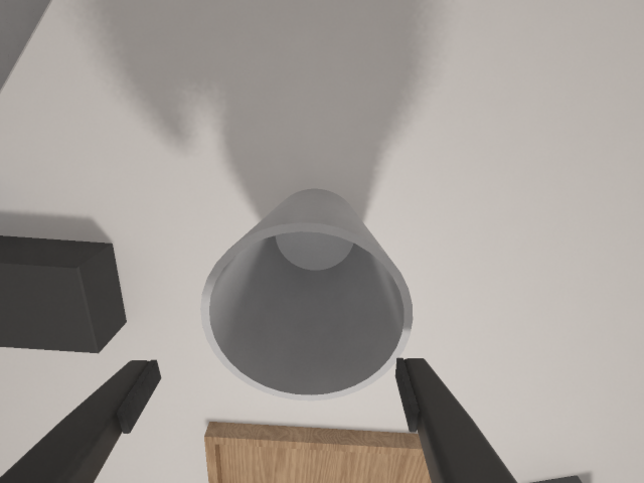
The distance from the camera to the cup located at (307, 302) comes out to 18 cm.
Seen from the camera, the spot at pixel (251, 320) lies at a depth of 15 cm.
Comparing the spot at pixel (388, 288) and the spot at pixel (631, 10), the smaller distance from the camera belongs to the spot at pixel (388, 288).
The distance between the lens and the spot at pixel (176, 26) is 16 cm.
Seen from the camera, the block located at (58, 295) lies at a depth of 18 cm.
The block located at (58, 295) lies at a distance from the cup located at (307, 302) of about 13 cm.
